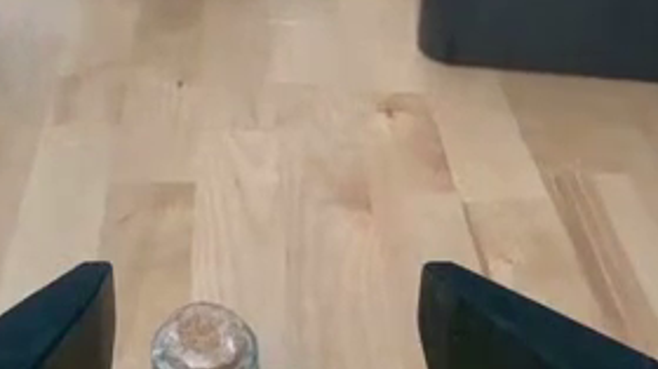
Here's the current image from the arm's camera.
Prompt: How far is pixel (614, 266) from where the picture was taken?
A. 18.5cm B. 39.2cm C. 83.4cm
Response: B

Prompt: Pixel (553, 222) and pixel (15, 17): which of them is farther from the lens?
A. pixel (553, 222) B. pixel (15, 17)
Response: B

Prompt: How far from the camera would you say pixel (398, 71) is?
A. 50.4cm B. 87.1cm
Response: A

